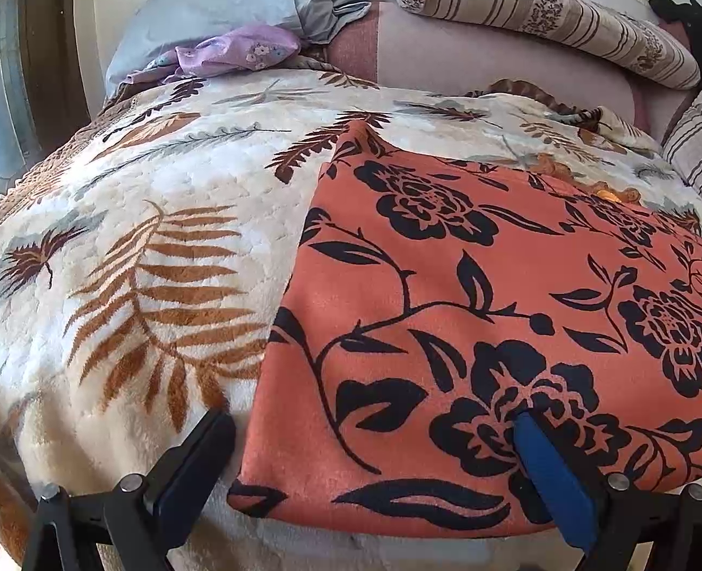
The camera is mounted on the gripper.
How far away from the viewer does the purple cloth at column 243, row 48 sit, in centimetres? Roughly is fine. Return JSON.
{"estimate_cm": 45}
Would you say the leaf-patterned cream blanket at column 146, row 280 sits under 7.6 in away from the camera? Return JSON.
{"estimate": true}
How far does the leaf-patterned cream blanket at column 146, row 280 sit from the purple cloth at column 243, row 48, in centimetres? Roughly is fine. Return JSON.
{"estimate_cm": 52}
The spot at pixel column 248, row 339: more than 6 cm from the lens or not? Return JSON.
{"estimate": true}
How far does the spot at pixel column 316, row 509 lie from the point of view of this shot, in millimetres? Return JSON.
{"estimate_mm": 73}
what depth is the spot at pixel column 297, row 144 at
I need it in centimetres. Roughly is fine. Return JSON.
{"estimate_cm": 29}
